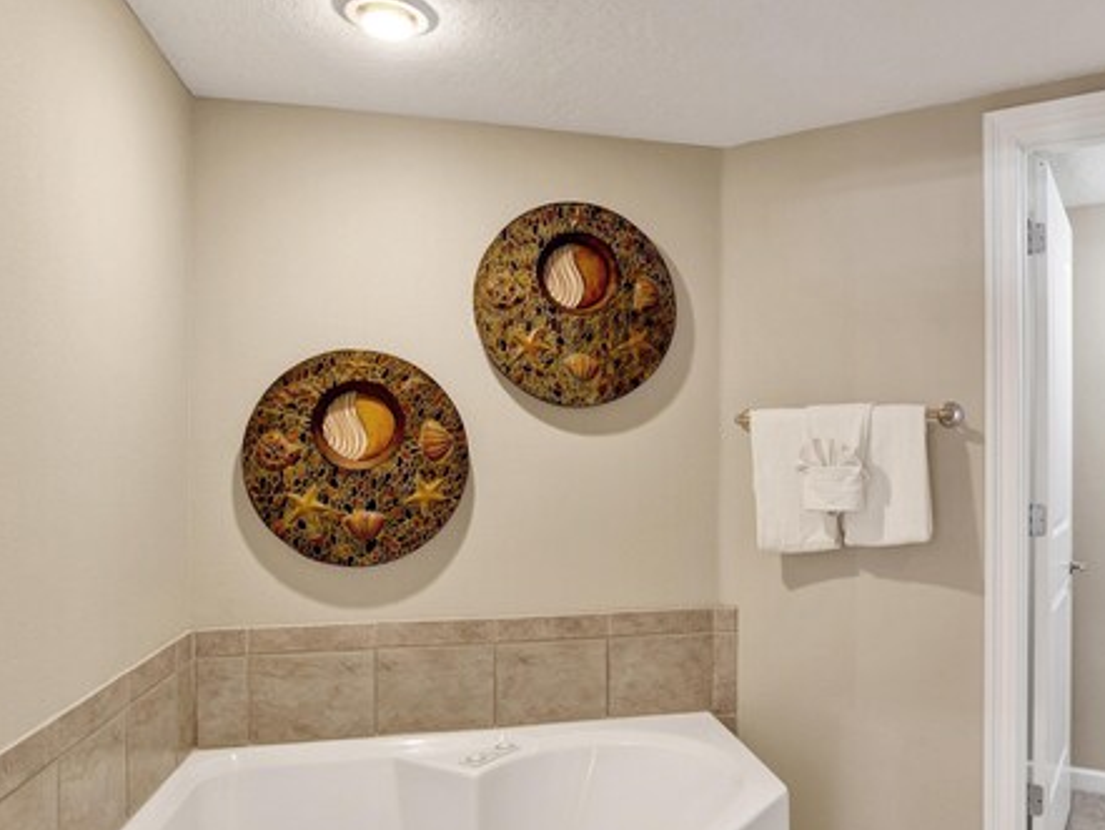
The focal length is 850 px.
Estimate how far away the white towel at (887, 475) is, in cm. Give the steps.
Opposite edges: (887, 404), (887, 547)
Actual size ≈ 37.9 cm
Size in pixels = 547 - 404 = 143 px
Depth = focal length * actual size / size in pixels = 850 * 37.9 / 143 = 225.3 cm
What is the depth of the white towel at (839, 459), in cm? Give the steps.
Opposite edges: (838, 404), (830, 513)
Actual size ≈ 29.3 cm
Size in pixels = sqrt((838 - 830)^2 + (513 - 404)^2) = 109 px
Depth = focal length * actual size / size in pixels = 850 * 29.3 / 109 = 228.5 cm
